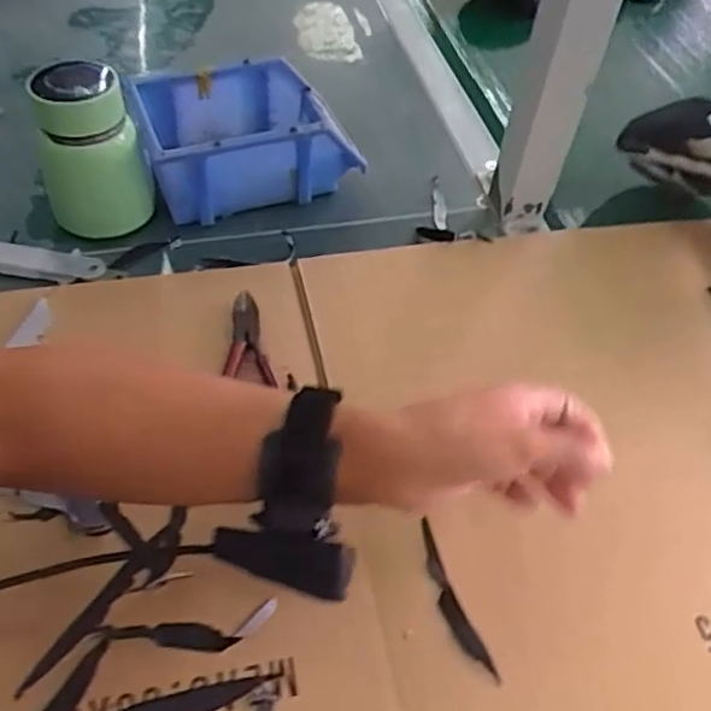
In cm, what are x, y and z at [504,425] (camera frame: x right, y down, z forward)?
(7.2, 3.4, 34.2)

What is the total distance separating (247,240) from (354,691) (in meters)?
0.36

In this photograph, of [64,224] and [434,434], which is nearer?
[434,434]

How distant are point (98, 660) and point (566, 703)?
0.810ft

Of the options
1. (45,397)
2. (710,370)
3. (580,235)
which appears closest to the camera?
(45,397)

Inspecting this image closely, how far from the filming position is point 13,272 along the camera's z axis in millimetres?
544

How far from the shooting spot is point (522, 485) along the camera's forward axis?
1.368 ft

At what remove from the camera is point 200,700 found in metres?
0.36

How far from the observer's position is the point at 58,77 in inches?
20.07

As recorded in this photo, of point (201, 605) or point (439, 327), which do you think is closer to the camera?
point (201, 605)

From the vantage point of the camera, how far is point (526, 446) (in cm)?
34.7

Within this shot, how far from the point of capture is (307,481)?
34.5 cm

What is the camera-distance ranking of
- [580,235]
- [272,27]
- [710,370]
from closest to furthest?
1. [710,370]
2. [580,235]
3. [272,27]

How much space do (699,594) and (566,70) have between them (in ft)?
1.20

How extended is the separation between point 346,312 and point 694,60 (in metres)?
0.64

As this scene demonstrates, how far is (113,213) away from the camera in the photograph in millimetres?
565

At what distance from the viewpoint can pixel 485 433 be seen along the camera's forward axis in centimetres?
34.2

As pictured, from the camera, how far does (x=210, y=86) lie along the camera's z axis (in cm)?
62.1

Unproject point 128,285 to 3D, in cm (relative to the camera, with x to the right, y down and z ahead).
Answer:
(-17.3, -5.4, 53.5)

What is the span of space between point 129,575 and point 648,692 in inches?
11.41

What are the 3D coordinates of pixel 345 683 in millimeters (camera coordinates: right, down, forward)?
(-5, 172, 369)

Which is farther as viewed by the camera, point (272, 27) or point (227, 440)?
point (272, 27)
